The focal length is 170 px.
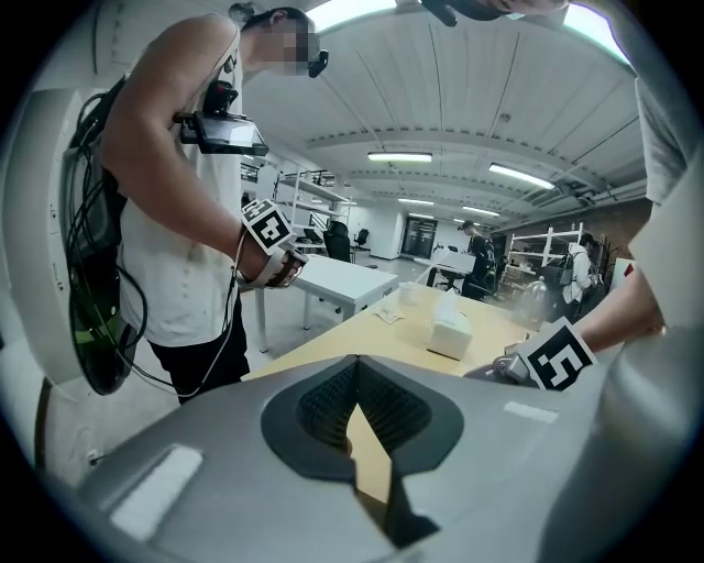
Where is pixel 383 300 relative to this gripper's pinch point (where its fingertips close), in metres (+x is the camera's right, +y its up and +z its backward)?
(0.111, -0.046, -0.530)

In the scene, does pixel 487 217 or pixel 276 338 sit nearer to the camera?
pixel 276 338

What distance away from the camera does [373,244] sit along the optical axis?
17.276 ft

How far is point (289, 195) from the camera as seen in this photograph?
9.537 feet

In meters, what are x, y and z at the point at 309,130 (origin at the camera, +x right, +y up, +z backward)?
(-0.778, 2.618, -2.366)

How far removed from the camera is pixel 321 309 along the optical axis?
2.003 m

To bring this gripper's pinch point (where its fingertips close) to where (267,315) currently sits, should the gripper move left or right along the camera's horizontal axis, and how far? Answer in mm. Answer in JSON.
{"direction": "left", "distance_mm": 946}

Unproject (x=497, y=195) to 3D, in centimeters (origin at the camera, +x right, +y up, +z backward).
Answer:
(349.3, 194.4, -300.8)

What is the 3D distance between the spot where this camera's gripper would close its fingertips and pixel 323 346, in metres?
0.256

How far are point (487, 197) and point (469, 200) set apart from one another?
0.601 metres

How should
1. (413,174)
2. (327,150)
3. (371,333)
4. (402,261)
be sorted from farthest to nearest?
(402,261) → (413,174) → (327,150) → (371,333)

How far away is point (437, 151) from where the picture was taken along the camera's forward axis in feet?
7.950

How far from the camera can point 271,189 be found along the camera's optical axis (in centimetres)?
555.3

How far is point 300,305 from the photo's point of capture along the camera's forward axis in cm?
203.1

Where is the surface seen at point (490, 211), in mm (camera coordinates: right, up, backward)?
(3998, 1868, -3849)

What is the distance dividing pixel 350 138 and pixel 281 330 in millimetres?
3169

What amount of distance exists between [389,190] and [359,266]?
454.7 cm

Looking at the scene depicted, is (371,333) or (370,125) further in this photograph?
(370,125)

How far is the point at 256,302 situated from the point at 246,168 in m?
7.041

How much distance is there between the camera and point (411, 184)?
411.0 cm

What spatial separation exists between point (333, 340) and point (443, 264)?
2.509 m

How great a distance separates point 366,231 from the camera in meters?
5.131

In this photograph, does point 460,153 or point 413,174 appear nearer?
point 460,153

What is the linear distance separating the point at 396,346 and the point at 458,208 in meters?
5.320

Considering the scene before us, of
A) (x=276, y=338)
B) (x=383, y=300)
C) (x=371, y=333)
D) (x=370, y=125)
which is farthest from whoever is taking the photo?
(x=370, y=125)

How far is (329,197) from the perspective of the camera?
3.605 metres

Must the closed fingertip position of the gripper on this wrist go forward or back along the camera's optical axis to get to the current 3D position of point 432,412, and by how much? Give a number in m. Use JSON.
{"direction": "back", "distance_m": 0.055}
